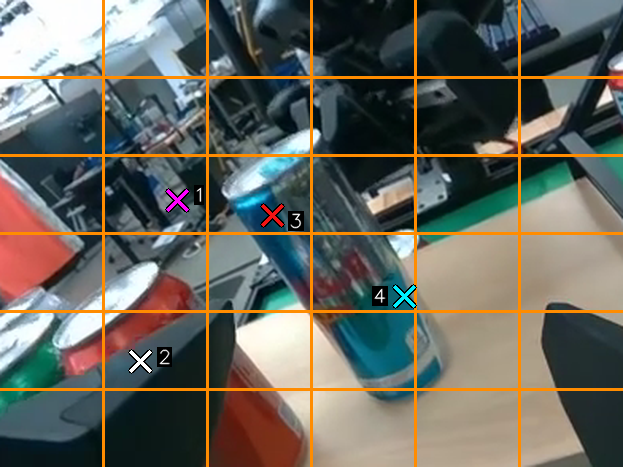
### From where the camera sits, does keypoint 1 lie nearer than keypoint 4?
No

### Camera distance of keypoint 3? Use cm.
Approx. 21.6 cm

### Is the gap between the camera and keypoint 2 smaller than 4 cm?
No

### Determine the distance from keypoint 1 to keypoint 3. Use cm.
Approx. 500.5 cm

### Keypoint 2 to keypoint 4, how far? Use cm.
Approx. 18.4 cm

